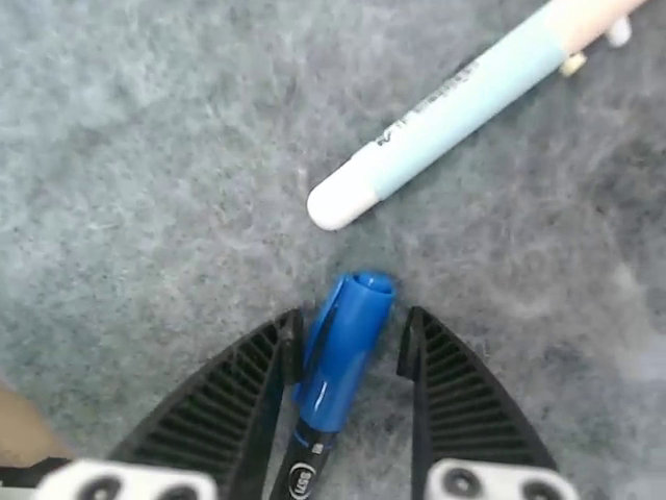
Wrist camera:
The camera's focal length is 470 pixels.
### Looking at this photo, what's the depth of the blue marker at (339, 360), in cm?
Close to 12.8 cm.

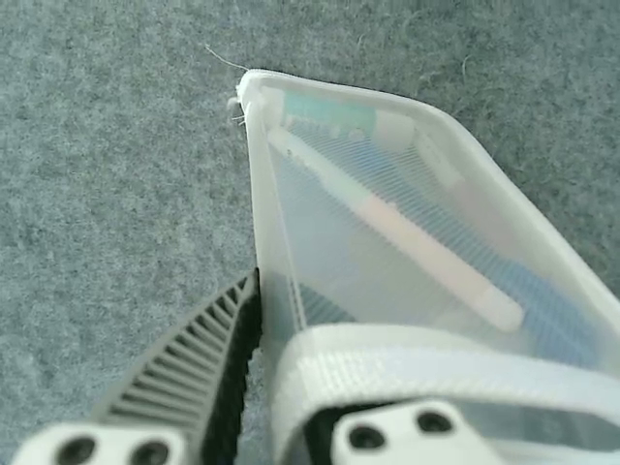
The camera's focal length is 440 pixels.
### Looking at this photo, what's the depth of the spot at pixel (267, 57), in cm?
Close to 26.0 cm.

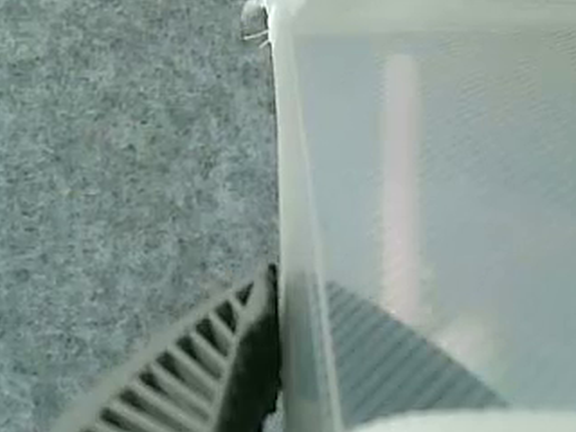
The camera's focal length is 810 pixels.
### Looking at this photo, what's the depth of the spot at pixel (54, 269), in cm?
Close to 25.5 cm.

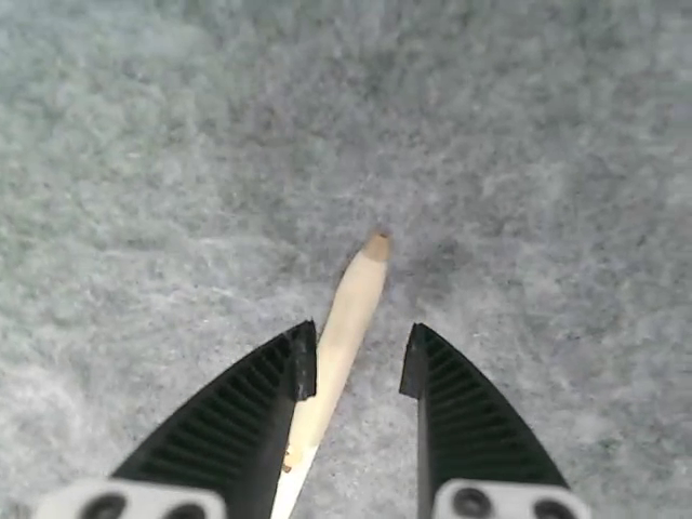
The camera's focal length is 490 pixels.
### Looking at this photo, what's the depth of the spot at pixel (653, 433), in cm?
Close to 14.3 cm.

